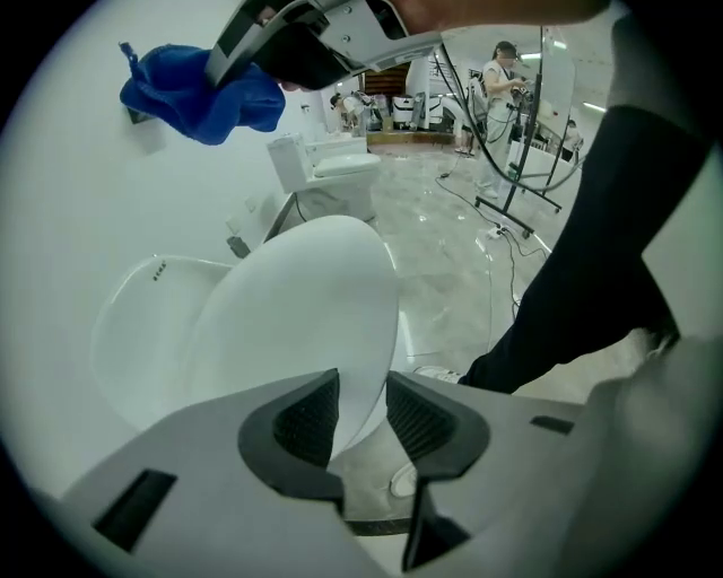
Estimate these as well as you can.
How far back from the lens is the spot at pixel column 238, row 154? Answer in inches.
30.4 inches
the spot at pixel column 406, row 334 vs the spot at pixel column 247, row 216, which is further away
the spot at pixel column 247, row 216
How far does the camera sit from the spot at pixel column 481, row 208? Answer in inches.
50.3 inches
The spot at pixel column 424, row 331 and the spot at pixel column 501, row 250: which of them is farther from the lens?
the spot at pixel column 501, row 250
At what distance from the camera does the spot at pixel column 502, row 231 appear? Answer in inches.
40.3 inches
